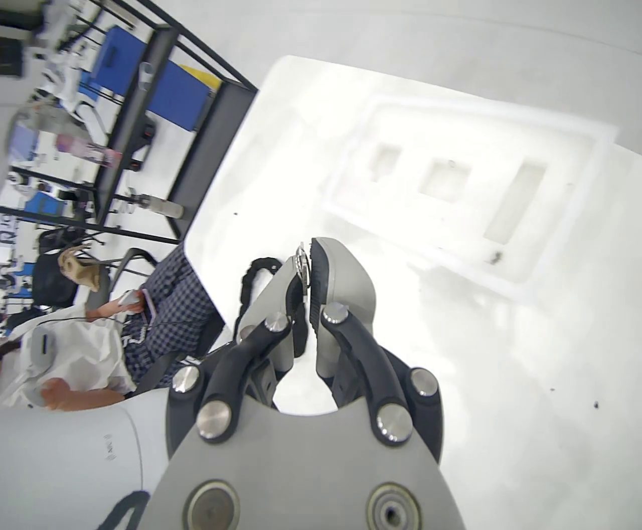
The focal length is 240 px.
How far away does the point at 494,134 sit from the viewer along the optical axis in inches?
10.93

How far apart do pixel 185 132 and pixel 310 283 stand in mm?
2634

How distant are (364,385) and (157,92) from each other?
2.361 metres

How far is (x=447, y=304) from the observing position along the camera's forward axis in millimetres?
314

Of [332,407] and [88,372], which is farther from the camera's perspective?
[88,372]

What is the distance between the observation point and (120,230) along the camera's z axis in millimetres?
965

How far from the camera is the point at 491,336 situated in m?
0.280

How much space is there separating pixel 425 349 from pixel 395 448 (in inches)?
12.30

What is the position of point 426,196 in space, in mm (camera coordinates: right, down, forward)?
(159, -76, 320)

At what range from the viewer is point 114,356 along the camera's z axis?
30.35 inches

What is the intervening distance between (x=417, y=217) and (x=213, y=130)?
115.9 cm

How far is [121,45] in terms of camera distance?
1.397 meters

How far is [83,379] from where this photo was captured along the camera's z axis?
72.0 centimetres

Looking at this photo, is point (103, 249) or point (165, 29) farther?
point (103, 249)

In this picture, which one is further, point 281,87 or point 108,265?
point 108,265

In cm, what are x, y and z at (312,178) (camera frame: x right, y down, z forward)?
(0.2, -14.6, 47.6)

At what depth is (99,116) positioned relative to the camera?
271.9 centimetres

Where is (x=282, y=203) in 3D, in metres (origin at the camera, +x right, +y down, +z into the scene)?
(-0.062, -0.106, 0.516)

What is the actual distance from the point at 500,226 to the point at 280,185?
404 millimetres

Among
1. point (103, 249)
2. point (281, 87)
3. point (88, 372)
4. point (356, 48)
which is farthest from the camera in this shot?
point (103, 249)

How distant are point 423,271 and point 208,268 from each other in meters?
0.527

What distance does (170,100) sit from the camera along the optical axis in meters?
1.789

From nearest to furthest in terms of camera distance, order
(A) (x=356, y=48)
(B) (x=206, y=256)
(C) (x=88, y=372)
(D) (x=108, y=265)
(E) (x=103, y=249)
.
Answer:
(B) (x=206, y=256) → (C) (x=88, y=372) → (A) (x=356, y=48) → (D) (x=108, y=265) → (E) (x=103, y=249)
